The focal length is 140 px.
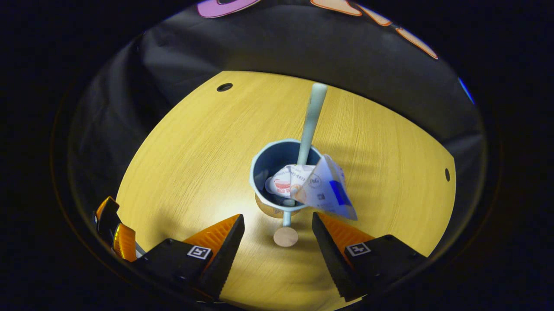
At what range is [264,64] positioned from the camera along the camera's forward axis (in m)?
0.367

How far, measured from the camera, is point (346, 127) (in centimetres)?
30.4

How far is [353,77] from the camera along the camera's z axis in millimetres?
304

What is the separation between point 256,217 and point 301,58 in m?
0.473

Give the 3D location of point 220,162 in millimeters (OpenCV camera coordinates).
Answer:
(-117, 7, 265)

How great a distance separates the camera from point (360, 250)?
0.203 feet

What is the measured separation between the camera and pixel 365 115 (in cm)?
32.7

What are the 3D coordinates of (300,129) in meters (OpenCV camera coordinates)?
(0.051, -0.074, 0.300)

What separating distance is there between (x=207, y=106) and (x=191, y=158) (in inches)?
7.49

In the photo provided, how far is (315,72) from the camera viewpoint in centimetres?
34.6

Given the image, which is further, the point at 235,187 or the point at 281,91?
the point at 281,91

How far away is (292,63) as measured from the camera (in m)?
0.334

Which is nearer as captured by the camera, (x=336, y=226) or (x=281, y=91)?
(x=336, y=226)

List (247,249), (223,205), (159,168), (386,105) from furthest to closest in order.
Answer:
1. (386,105)
2. (159,168)
3. (223,205)
4. (247,249)

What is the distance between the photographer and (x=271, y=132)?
297 mm

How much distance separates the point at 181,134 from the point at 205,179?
18.5 centimetres

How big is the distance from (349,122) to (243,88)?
1.094 ft
